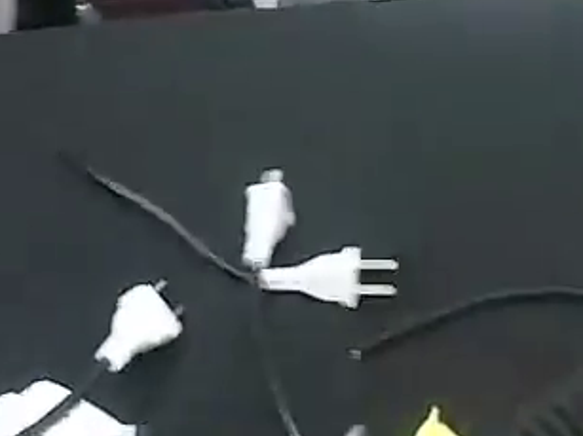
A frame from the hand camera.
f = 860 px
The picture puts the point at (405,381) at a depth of 33.8 cm.
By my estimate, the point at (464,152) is 45.5 cm from the camera.
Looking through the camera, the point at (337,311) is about 36.0 cm away.
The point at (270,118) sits 45.1 cm from the camera.
